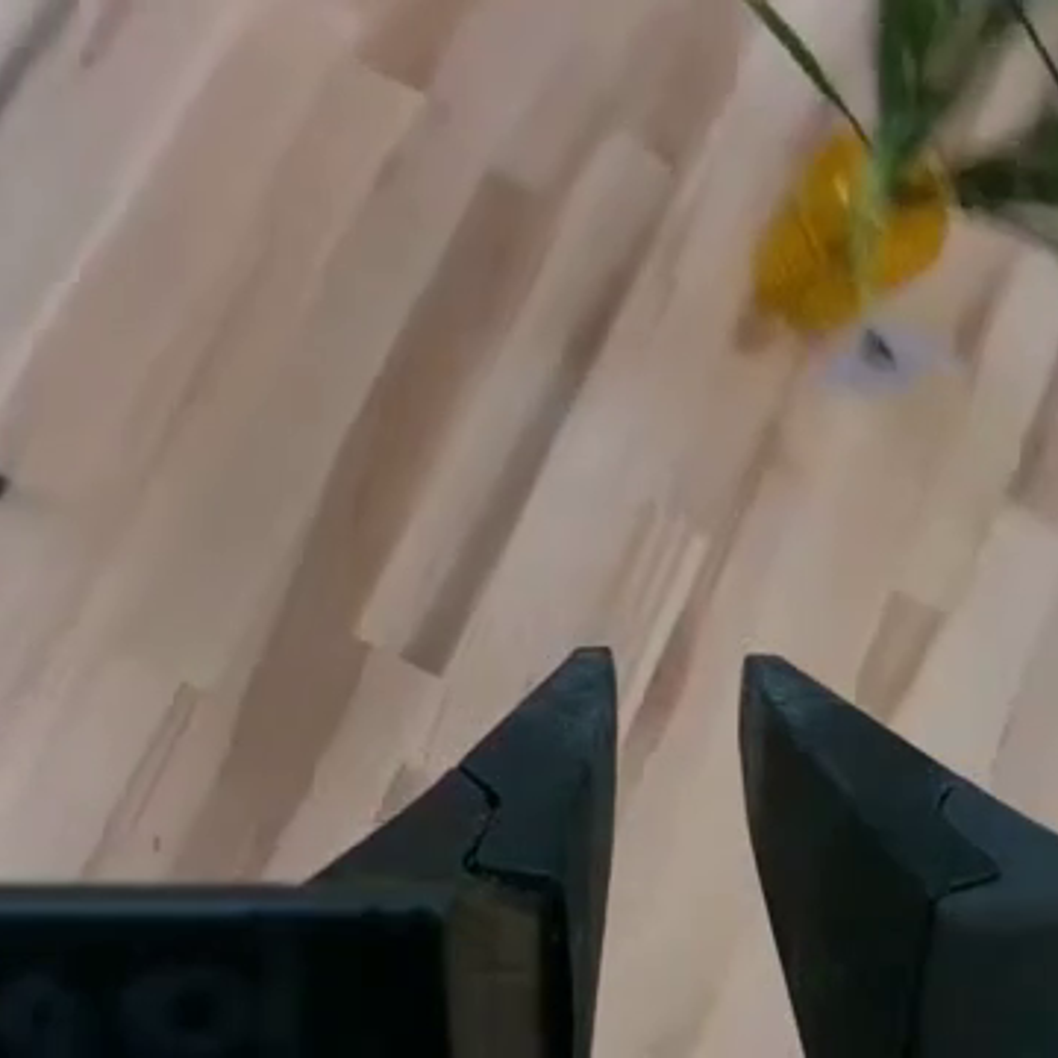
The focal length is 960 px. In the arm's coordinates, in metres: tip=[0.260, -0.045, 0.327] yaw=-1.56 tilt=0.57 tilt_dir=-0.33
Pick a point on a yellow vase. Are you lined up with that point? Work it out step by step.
Yellow vase: pixel (809, 283)
Going straight down, the gripper lands at: (471, 713)
Error right in the image: about 0.149 m
Error up in the image: about 0.200 m
Image right, in the arm's axes = (cos(yaw), sin(yaw)) = (cos(-1.56), sin(-1.56)) = (0.011, -1.000)
Image up, in the arm's axes = (-sin(yaw), cos(yaw)) = (1.000, 0.011)
Move = error right * image right + error up * image up = 0.149 * (0.011, -1.000) + 0.200 * (1.000, 0.011) = (0.202, -0.147) m
Goal = tip + move = (0.260, -0.045) + (0.202, -0.147) = (0.462, -0.192) m
Length of the move = sqrt(0.202^2 + (-0.147)^2) = 0.250 m
Lined up (within 0.02 m)? 0.250 >= 0.02, so no
